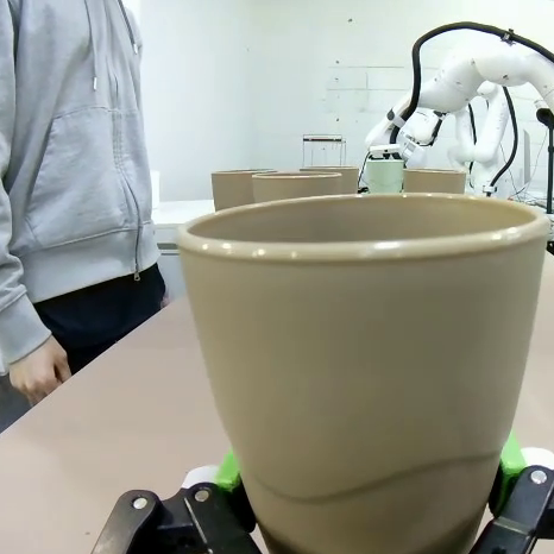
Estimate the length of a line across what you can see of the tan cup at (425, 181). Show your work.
True size ≈ 8.2 cm
Opposite edges: (404, 181), (465, 181)
Size in pixels = 465 - 404 = 61 px
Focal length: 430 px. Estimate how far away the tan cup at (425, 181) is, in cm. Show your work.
Depth = focal length · true size / size in pixels = 430 · 8.2 / 61 = 57.8 cm
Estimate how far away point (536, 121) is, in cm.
275.3
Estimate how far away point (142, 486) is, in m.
0.222
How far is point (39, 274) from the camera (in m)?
0.513
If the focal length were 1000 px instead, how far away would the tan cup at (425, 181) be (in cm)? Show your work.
Depth = focal length · true size / size in pixels = 1000 · 8.2 / 61 = 134.4 cm
